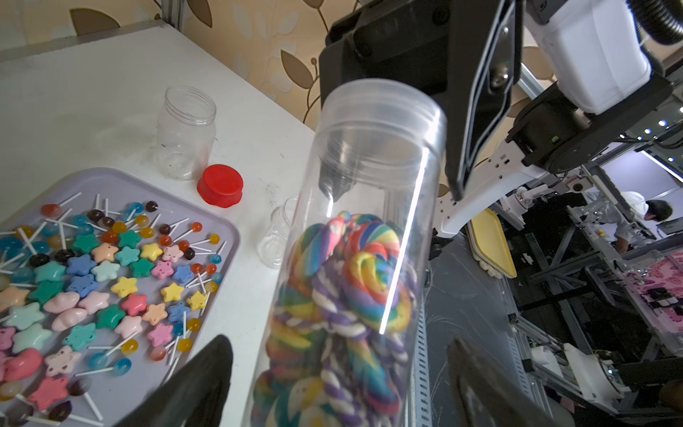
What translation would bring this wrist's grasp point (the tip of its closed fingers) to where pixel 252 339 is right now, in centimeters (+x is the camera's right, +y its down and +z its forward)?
(-12.5, 11.7, 24.2)

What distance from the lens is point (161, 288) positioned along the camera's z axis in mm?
307

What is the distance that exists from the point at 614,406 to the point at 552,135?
2.907ft

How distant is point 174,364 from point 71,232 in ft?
0.636

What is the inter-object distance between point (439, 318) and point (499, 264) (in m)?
0.415

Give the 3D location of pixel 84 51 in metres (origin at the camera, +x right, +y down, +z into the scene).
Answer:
(-0.463, -0.274, 0.429)

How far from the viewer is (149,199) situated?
1.166 ft

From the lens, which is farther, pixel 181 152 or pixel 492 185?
pixel 492 185

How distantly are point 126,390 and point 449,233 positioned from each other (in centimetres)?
51.7

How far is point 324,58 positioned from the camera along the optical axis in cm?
14.0

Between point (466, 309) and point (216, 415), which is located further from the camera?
point (466, 309)

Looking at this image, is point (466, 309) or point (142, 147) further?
point (466, 309)

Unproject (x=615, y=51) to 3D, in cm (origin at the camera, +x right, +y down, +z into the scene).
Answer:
(25.9, -14.3, 22.4)

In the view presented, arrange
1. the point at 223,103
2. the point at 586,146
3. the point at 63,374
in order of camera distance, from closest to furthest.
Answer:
the point at 63,374 → the point at 586,146 → the point at 223,103

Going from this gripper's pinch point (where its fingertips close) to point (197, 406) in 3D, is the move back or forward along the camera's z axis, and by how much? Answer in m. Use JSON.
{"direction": "back", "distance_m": 0.020}

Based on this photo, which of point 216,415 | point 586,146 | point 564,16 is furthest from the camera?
point 586,146

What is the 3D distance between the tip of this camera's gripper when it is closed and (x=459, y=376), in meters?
0.044

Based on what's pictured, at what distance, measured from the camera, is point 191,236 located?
0.360 metres

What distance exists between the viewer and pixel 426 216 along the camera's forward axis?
0.090 metres

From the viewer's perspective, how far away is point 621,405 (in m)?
0.699

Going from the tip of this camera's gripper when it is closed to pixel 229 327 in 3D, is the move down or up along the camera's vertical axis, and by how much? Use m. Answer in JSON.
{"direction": "down", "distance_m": 0.097}

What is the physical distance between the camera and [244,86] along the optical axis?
24.90 inches

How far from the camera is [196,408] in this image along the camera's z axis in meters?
0.075

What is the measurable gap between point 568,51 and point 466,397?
293 millimetres

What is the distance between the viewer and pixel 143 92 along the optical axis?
1.481 feet

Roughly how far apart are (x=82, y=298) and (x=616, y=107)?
63.2cm

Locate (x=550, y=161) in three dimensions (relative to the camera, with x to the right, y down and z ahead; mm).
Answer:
(302, -69, 343)
